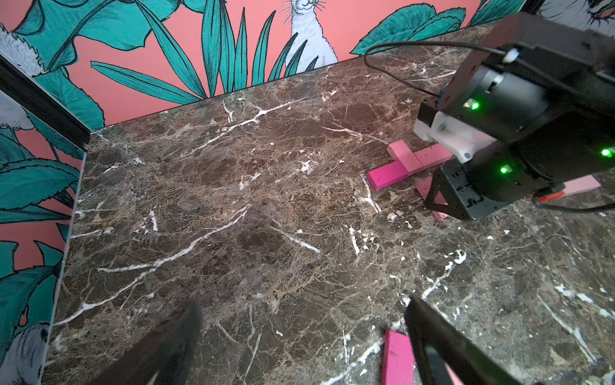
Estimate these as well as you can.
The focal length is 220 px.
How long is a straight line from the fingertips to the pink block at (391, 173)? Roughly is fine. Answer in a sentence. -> The pink block at (391, 173) is 308mm away.
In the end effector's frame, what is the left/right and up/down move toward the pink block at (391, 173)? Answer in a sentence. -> Move the gripper 148mm to the right and 54mm down.
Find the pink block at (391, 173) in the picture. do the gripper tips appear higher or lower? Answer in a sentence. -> In the picture, the gripper tips appear lower than the pink block at (391, 173).
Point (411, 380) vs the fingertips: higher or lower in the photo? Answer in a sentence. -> Point (411, 380) is lower in the photo.
